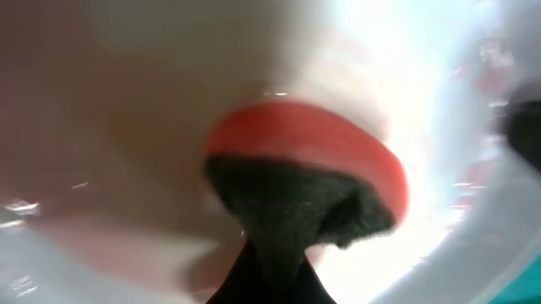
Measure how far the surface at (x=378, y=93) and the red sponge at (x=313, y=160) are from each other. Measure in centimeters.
2.6 cm
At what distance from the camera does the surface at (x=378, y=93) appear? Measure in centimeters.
7.4 cm
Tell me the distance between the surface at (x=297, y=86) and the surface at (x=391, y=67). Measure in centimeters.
2.5 cm
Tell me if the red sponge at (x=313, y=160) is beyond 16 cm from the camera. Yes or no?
No
